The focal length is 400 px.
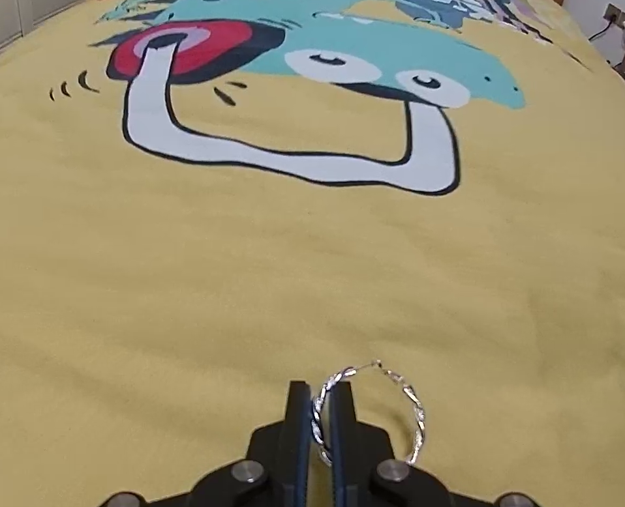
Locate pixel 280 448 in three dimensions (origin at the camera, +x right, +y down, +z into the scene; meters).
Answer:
(-0.008, 0.045, 0.085)

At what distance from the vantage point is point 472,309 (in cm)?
16.8

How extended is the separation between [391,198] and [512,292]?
81 millimetres

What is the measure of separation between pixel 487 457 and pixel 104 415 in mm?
143

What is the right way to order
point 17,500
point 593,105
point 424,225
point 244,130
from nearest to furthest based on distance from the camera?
point 17,500 < point 424,225 < point 244,130 < point 593,105

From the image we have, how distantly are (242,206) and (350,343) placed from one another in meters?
0.090

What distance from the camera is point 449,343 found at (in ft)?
0.513

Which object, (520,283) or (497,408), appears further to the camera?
(520,283)

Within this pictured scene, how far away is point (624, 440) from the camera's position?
127mm

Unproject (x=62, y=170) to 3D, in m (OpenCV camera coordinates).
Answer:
(-0.160, -0.057, 0.218)

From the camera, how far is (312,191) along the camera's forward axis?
210 mm

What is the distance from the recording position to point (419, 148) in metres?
0.248

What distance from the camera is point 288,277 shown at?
172mm

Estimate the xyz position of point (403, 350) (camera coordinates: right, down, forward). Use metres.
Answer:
(0.036, 0.038, 0.153)

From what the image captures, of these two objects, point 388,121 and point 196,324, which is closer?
point 196,324

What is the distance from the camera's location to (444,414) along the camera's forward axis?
5.34 inches

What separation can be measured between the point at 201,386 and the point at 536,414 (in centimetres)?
13.4

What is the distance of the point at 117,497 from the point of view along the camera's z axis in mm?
63

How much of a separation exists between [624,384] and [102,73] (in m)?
0.460

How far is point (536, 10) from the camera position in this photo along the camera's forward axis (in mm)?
867

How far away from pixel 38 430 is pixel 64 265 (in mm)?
82

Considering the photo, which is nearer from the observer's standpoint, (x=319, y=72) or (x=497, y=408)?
(x=497, y=408)

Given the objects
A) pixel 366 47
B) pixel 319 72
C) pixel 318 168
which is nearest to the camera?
pixel 318 168
